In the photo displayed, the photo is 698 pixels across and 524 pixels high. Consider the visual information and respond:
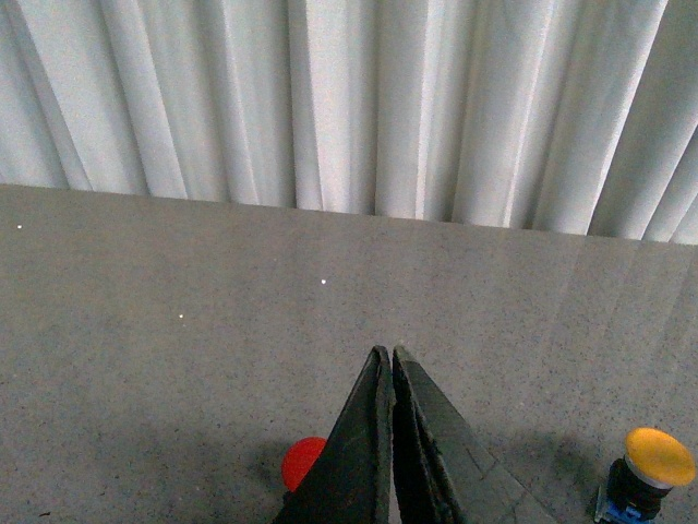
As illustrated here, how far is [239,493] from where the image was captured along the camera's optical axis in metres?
0.32

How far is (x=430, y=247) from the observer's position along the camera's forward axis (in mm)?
656

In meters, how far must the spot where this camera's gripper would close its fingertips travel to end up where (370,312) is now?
0.41

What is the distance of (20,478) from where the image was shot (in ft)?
1.08

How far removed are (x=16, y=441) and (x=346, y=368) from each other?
285 millimetres

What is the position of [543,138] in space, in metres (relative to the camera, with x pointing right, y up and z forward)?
(0.290, 0.194, 0.644)

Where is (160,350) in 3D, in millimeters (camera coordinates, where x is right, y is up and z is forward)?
(-196, -86, 451)

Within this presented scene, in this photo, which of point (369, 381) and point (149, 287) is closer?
point (369, 381)

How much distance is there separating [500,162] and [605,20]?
20.7cm

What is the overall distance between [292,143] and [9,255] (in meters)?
0.44

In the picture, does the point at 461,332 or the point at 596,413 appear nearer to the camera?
the point at 596,413

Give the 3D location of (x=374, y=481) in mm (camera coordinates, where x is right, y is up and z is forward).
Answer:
(4, -30, 61)

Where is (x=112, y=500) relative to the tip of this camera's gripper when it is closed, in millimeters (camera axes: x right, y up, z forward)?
(-181, -148, 212)

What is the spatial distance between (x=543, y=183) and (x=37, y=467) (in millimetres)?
711

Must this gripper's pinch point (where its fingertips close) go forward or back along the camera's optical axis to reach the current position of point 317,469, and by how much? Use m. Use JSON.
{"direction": "back", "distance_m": 0.039}

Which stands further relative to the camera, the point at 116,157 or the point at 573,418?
the point at 116,157

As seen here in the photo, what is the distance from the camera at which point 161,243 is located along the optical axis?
64.9 cm

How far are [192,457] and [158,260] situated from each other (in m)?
0.34

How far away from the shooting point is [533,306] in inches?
20.74

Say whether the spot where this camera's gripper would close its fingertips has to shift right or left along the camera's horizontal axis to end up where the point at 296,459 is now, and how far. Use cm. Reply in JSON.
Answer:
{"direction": "left", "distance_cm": 4.1}

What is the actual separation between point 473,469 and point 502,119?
0.63 metres

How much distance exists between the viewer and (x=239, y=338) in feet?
1.53

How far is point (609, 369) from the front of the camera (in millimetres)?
435

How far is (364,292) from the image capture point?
548 mm

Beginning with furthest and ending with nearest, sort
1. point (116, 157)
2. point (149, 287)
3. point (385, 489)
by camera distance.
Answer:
1. point (116, 157)
2. point (149, 287)
3. point (385, 489)

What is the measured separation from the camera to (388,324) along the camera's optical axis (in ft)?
1.62

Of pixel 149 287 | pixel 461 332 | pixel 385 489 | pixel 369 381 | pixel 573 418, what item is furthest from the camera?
pixel 149 287
